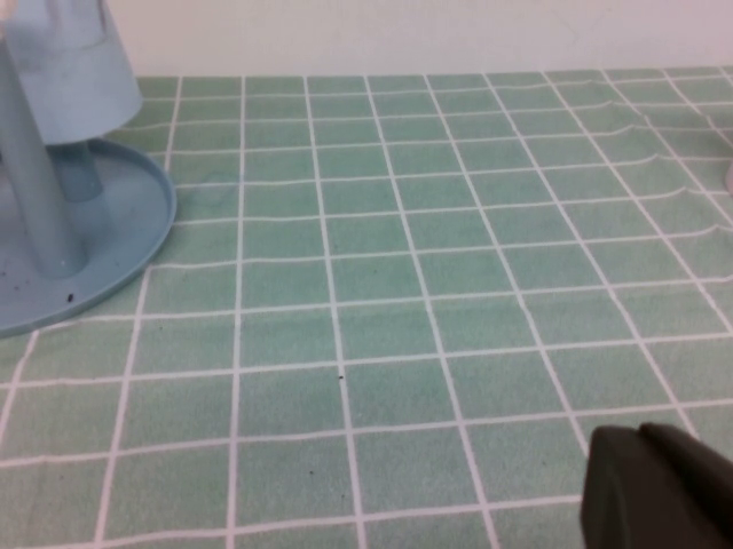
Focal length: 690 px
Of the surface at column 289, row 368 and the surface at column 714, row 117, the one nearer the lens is the surface at column 289, row 368.
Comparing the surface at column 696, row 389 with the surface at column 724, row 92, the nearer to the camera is the surface at column 696, row 389.
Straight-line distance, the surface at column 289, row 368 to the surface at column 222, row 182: 13.3 centimetres.
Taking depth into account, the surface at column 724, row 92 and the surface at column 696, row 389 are 27.6 centimetres apart.
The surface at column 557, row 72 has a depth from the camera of 46.8 centimetres.
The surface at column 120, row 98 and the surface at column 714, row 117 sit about 34.9 centimetres from each other.
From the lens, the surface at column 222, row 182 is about 36.2 centimetres away.
